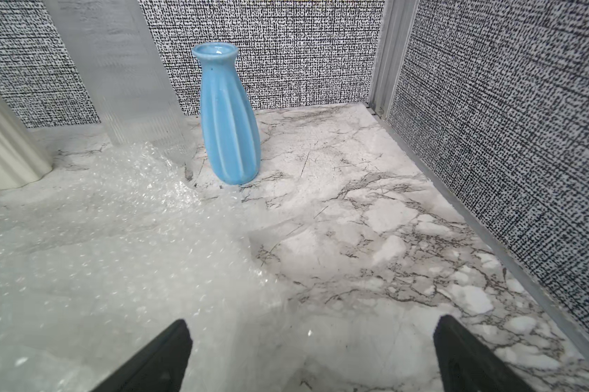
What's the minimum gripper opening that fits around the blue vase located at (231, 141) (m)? 0.049 m
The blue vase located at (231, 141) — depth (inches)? 9.2 in
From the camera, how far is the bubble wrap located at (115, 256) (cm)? 21.1 cm
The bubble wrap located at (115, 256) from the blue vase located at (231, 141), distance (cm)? 14.3 cm
